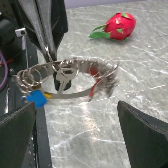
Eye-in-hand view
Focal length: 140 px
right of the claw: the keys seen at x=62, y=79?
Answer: Nope
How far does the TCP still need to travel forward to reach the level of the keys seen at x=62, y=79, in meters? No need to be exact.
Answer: 0.03
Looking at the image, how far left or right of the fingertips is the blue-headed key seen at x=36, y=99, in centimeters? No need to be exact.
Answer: left: 4
